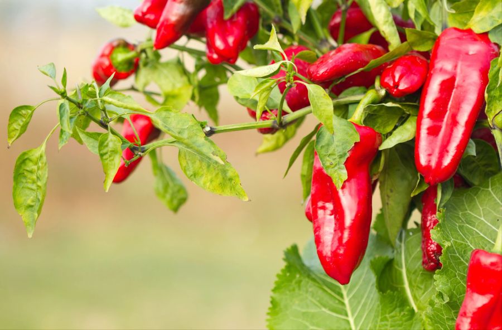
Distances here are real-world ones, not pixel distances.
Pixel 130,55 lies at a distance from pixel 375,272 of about 30.2 cm.
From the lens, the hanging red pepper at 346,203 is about 69.1 cm away.
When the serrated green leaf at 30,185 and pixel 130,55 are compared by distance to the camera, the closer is the serrated green leaf at 30,185.
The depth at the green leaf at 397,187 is 75.8 cm.
